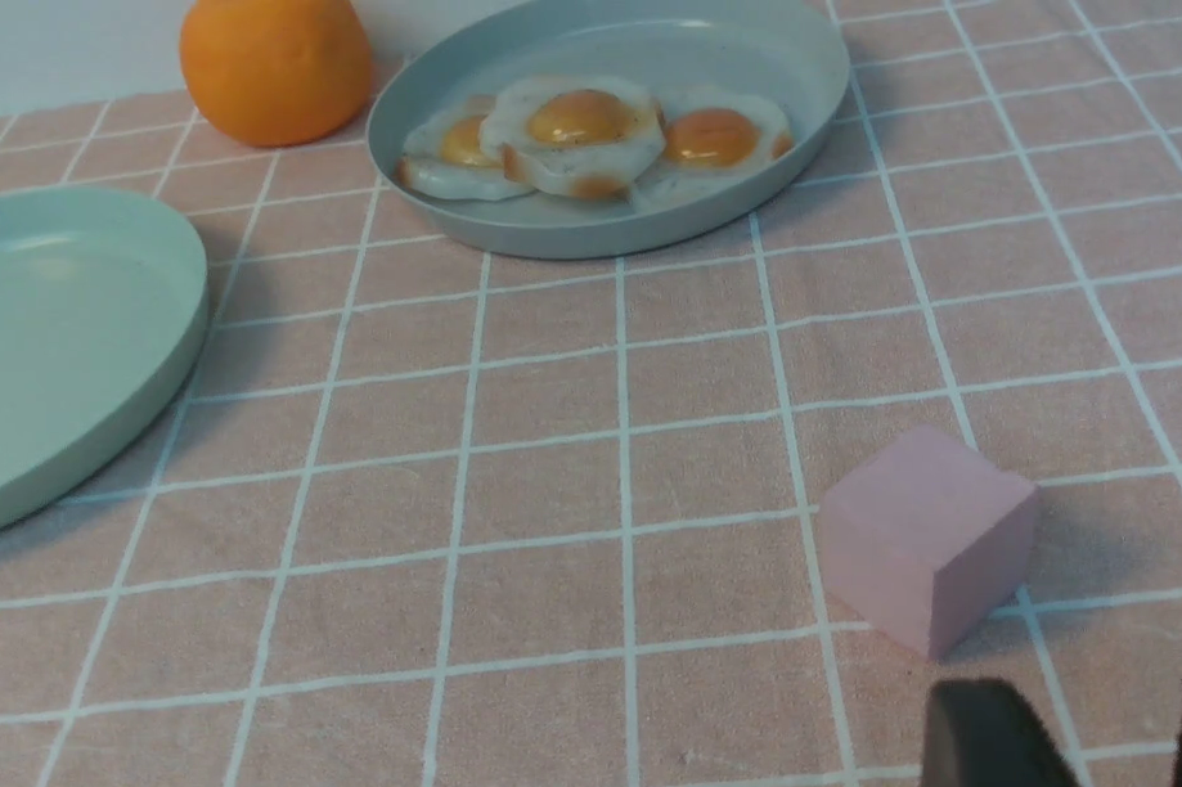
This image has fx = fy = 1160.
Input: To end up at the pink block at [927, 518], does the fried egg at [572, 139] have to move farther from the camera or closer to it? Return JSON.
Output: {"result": "closer"}
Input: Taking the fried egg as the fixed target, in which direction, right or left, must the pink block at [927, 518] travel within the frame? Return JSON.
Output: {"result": "left"}
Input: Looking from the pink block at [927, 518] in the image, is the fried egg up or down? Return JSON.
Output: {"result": "up"}
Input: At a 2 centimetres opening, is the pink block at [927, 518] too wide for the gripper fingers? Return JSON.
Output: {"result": true}
